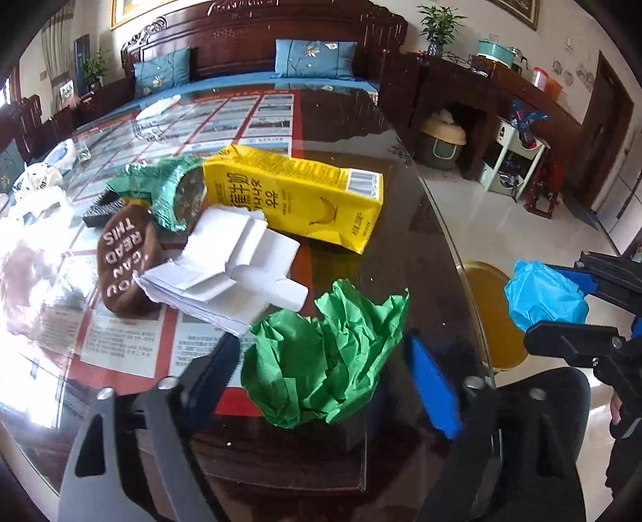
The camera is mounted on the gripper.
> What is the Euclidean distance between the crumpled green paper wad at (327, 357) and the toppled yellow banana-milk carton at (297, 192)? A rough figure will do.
10 cm.
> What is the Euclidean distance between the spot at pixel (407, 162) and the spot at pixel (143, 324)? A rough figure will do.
33 cm.
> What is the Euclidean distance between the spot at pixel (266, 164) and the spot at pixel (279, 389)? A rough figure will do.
13 cm.
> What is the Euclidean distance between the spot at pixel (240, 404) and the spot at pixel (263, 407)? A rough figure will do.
3 cm.
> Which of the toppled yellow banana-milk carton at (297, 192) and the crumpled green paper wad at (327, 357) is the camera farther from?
The toppled yellow banana-milk carton.
